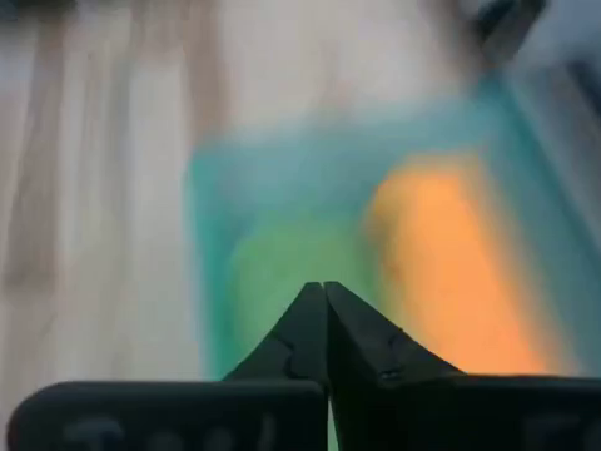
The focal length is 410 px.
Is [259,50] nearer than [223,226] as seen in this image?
No

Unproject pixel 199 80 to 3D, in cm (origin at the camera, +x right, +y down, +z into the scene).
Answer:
(-8.3, -11.9, 33.0)

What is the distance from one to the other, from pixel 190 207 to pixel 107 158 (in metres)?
0.082

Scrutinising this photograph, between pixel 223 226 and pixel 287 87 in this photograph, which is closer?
pixel 223 226

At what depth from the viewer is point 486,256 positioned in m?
0.214

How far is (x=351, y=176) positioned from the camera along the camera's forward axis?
28.8cm

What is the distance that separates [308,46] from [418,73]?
0.093 metres

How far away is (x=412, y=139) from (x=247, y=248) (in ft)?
0.470

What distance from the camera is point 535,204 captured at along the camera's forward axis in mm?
272

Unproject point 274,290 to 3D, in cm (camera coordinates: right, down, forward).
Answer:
(-1.6, 4.0, 25.4)

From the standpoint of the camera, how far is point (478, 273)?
211mm

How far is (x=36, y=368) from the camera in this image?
23.7cm

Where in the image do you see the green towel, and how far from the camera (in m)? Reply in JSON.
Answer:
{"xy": [266, 282], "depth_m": 0.257}

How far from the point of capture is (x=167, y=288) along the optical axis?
0.843ft

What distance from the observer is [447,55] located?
0.333 meters

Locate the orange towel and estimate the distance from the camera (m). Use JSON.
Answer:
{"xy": [446, 271], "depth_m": 0.216}

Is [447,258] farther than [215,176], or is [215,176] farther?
[215,176]

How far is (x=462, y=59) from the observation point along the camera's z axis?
330mm

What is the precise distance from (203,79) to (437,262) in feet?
0.771
